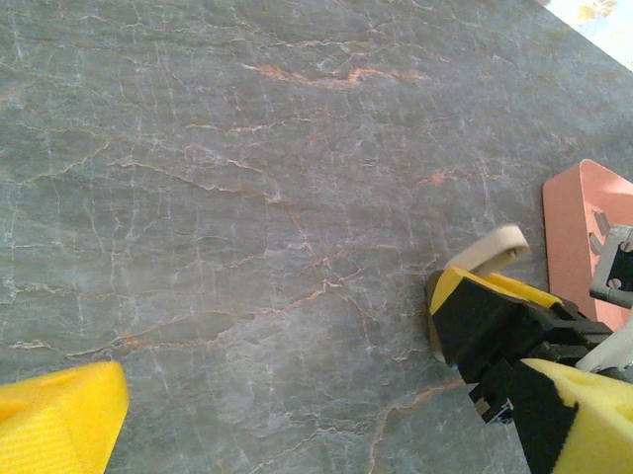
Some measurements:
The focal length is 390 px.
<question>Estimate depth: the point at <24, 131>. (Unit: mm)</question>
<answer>205</answer>
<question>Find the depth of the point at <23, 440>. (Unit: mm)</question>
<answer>65</answer>
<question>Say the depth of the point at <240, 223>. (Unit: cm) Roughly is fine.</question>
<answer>25</answer>
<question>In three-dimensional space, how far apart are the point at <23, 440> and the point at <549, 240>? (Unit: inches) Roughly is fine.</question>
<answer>17</answer>
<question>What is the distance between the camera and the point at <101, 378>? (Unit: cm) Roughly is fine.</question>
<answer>9</answer>
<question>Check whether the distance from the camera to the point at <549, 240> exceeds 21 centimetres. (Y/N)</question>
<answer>Y</answer>
